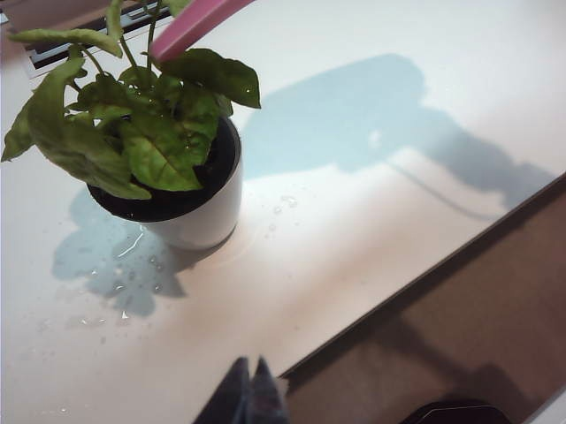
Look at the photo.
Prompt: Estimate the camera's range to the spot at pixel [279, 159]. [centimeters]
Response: 52.1 cm

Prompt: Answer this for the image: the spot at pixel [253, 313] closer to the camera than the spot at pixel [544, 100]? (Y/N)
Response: Y

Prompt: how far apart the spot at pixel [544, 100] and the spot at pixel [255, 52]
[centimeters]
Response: 42.6 cm

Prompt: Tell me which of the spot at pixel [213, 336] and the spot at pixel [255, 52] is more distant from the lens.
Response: the spot at pixel [255, 52]

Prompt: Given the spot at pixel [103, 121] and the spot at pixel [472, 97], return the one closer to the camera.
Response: the spot at pixel [103, 121]

